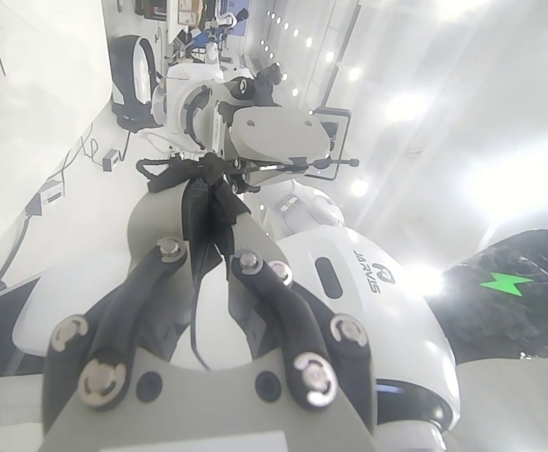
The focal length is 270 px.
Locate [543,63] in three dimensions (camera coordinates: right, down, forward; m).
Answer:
(2.918, -1.865, 3.586)

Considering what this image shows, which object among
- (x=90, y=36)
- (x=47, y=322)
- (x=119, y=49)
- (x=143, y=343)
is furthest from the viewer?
(x=119, y=49)

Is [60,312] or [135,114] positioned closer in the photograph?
[60,312]

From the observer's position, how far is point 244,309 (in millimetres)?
91

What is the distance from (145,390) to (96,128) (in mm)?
2305

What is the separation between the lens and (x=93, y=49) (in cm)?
51.1

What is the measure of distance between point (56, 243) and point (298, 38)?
20.667 feet

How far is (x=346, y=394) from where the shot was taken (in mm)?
74

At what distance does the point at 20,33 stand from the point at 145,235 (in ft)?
1.474

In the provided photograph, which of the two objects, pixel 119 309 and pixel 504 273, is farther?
pixel 504 273

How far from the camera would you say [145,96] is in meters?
2.049

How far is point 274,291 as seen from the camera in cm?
8.5

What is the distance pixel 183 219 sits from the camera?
107 millimetres

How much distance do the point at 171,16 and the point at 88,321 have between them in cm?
221.9

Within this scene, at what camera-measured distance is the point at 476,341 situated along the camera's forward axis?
0.514 metres

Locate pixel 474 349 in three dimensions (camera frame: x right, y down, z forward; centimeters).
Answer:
(28.6, 17.6, 51.8)

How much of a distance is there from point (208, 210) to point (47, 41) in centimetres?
51.0

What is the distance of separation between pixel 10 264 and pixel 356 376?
1578 millimetres

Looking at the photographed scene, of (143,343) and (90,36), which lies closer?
(143,343)

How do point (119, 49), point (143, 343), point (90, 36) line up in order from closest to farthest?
point (143, 343) < point (90, 36) < point (119, 49)

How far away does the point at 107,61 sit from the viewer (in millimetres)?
587

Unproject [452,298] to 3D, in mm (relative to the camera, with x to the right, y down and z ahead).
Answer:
(266, 104, 522)

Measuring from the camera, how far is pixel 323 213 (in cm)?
64.1
